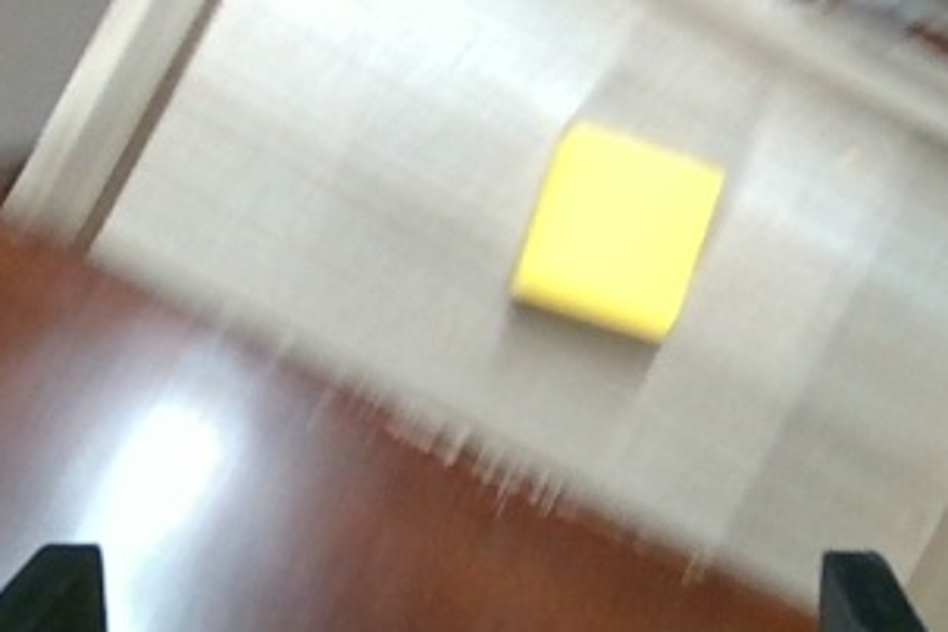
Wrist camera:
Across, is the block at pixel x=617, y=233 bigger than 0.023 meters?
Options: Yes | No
Yes
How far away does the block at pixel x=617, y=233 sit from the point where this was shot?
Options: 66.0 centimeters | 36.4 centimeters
36.4 centimeters
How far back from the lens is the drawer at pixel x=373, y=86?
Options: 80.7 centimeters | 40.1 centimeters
40.1 centimeters
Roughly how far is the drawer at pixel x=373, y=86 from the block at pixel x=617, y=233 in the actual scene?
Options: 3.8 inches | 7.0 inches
3.8 inches
